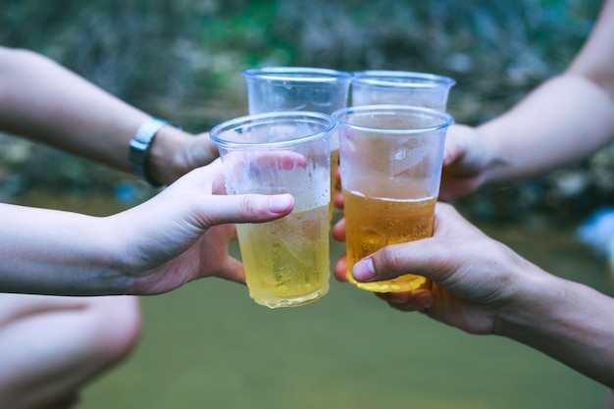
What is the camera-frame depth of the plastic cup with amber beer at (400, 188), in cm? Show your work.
Edge pixels: (393, 105), (393, 293)
Physical size across the line of sight ≈ 14.8 cm
Size in the image = 293 - 105 = 188 px
Focal length ≈ 890 px
Distance = focal length · physical size / size in the image = 890 · 14.8 / 188 = 70.1 cm
